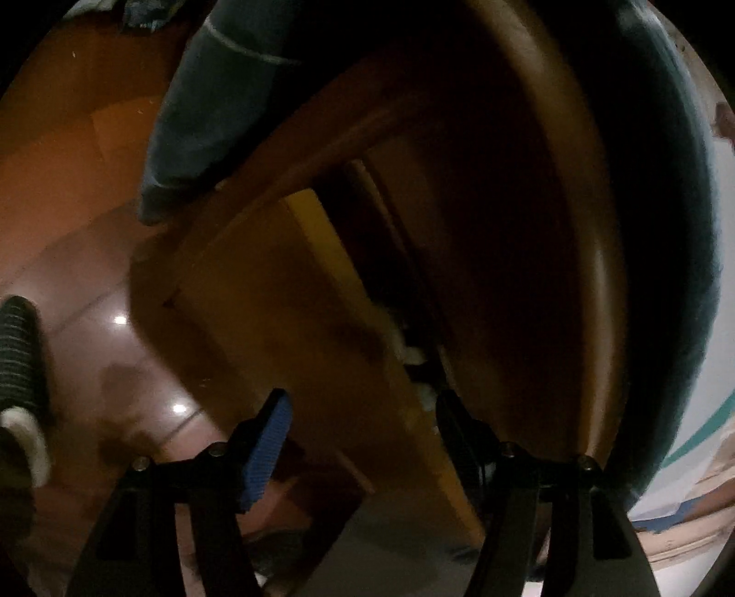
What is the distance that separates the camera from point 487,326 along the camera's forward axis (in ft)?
0.353

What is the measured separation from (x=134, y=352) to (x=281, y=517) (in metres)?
0.427

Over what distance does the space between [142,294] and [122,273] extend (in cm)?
4.8

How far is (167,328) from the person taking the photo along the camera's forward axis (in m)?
0.355

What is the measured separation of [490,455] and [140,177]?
0.536 meters

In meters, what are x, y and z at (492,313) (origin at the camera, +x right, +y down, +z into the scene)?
(0.050, -0.001, 0.102)

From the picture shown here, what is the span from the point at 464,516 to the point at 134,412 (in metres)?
0.439

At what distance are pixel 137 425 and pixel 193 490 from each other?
0.397m

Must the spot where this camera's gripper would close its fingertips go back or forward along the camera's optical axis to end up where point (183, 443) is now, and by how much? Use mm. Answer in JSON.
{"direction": "forward", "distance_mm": 219}

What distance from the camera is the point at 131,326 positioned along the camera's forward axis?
31.0cm

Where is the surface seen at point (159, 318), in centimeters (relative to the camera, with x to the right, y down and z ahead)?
(-30.7, 0.3, 34.6)

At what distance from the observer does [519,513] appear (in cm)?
4.6

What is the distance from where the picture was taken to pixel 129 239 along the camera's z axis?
1.009 ft

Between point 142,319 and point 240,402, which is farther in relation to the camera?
point 240,402

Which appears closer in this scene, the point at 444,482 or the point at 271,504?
the point at 444,482

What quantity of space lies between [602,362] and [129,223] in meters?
0.515

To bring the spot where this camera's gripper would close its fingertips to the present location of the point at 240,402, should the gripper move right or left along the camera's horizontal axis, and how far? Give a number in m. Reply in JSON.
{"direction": "left", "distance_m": 0.208}

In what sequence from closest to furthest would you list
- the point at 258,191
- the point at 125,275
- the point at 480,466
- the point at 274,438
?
the point at 480,466 < the point at 274,438 < the point at 258,191 < the point at 125,275

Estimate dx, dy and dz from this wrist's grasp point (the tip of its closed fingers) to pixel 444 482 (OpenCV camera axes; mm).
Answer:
(54, 73, 25)

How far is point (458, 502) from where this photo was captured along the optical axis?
17.4cm

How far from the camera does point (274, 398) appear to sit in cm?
10.7

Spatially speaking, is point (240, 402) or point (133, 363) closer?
point (133, 363)

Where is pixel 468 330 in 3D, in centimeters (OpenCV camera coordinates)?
(4.6, 0.6, 11.6)

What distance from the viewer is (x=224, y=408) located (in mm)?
415

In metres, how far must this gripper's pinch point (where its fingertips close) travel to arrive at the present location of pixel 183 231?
0.420

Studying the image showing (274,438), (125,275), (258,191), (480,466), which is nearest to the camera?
(480,466)

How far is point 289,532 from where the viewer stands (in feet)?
1.417
